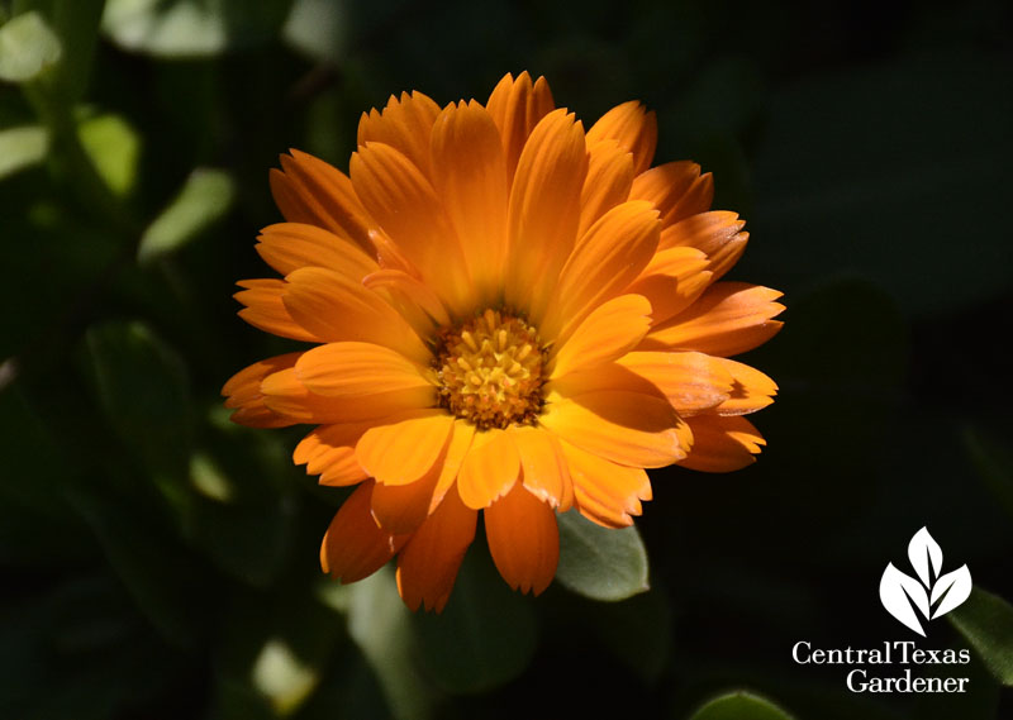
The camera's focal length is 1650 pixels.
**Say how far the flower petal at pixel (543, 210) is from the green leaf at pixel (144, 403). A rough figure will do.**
0.06m

